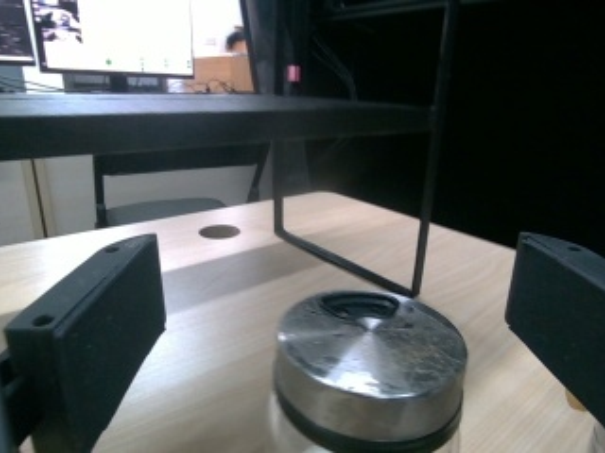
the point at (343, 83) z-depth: 146 centimetres.
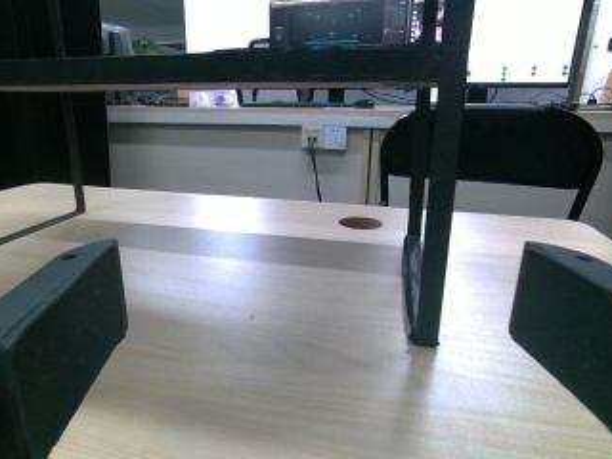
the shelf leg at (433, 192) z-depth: 28 centimetres.
